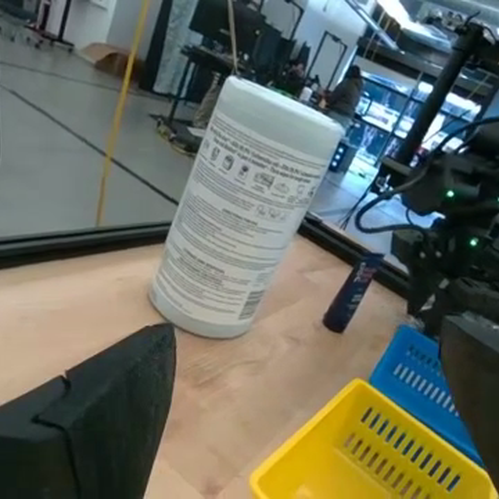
To place the white canister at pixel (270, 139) at the yellow tray at pixel (363, 455), which direction across the image would it travel, left or right?
Answer:
right
In image coordinates, must the white canister move up or down to reach the yellow tray at pixel (363, 455)?
Answer:
down
Is the white canister more than 8 centimeters wide?
Answer:
Yes
